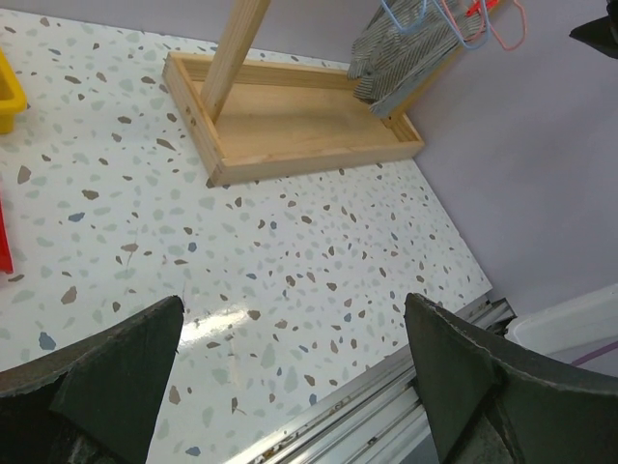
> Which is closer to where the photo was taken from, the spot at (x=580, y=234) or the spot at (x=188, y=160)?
spot at (x=188, y=160)
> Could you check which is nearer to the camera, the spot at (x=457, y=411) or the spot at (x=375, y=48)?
spot at (x=457, y=411)
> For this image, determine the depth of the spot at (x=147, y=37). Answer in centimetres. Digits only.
68.2
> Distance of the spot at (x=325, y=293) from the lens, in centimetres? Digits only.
61.3
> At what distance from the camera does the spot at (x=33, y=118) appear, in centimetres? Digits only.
49.6
